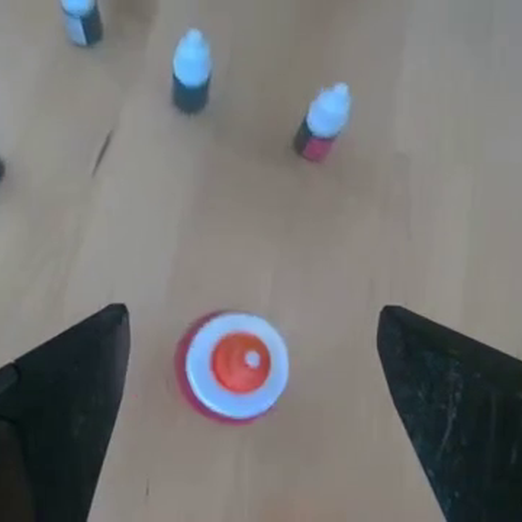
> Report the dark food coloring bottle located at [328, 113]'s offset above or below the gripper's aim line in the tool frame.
The up/down move of the end effector in its own frame that lines it up with the dark food coloring bottle located at [328, 113] is 4.3 cm up.
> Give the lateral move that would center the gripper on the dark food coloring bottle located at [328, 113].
Measured left/right from the fingertips, the dark food coloring bottle located at [328, 113] sits 4.3 cm to the right.
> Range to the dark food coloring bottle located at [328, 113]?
The dark food coloring bottle located at [328, 113] has a depth from the camera of 21.2 cm.
